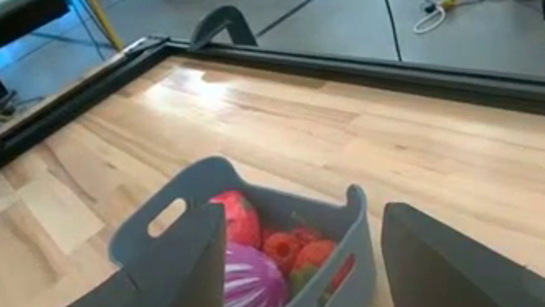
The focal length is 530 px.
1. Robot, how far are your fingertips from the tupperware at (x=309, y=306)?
It measures 0.149 meters.
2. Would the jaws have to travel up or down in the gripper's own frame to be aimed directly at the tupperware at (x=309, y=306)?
Move the gripper down.
